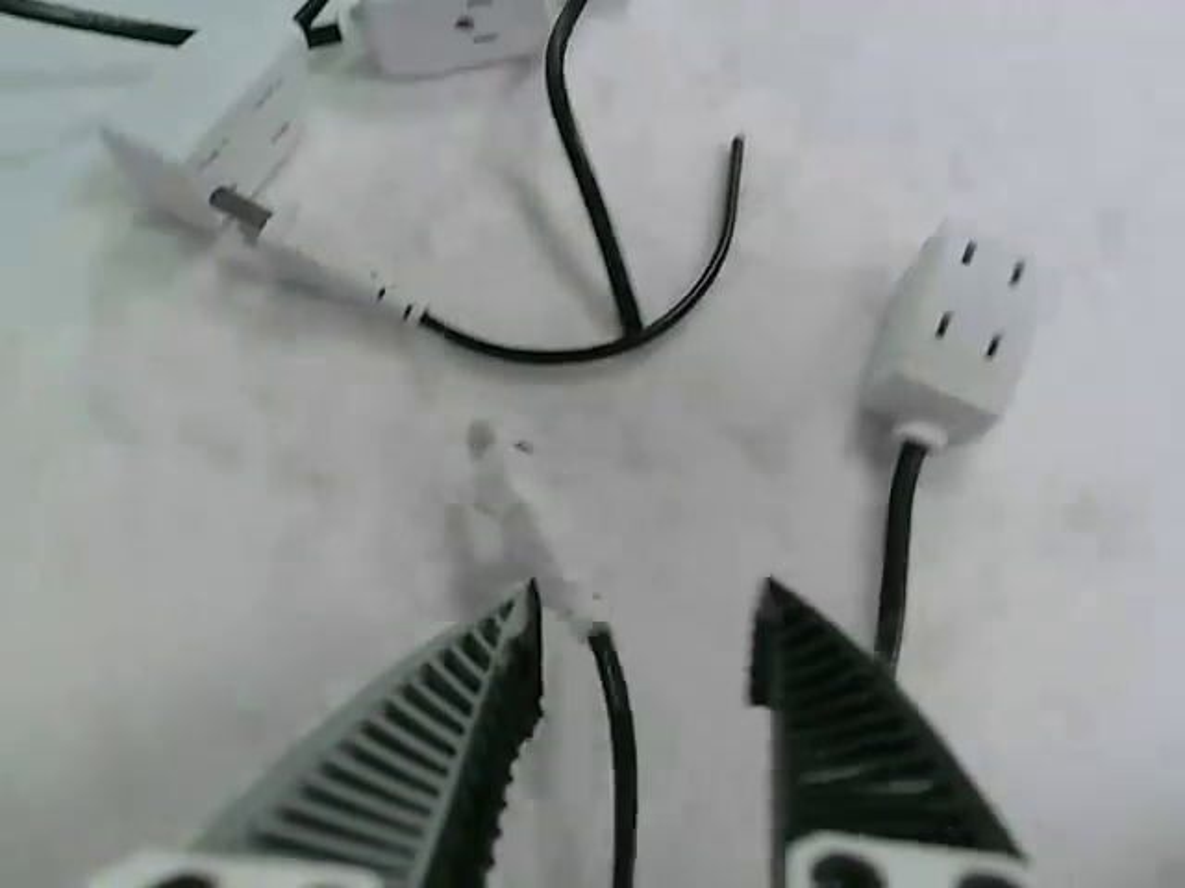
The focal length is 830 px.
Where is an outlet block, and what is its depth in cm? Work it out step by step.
Location: (952, 335)
Edge pixels: (889, 310), (1027, 360)
Apparent span = sqrt((1027 - 889)^2 + (360 - 310)^2) = 147 px
Physical span ≈ 3.2 cm
Distance from the camera = focal length * physical span / apparent span = 830 * 3.2 / 147 = 18.1 cm
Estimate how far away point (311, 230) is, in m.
0.212
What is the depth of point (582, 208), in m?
0.223
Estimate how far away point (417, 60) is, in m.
0.232
